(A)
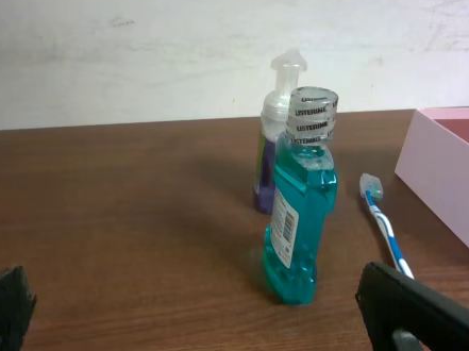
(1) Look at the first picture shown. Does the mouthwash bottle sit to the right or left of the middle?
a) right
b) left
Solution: a
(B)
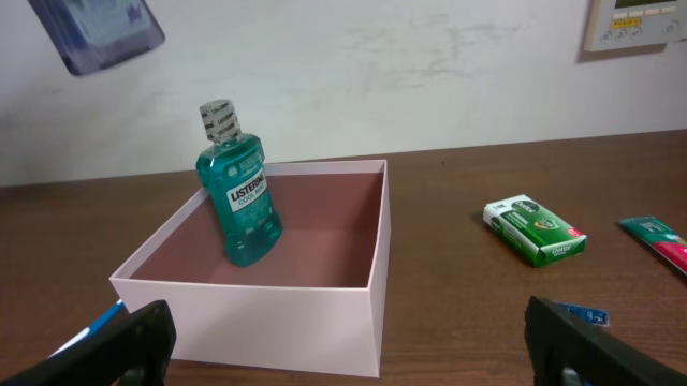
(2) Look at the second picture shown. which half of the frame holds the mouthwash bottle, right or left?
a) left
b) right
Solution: a
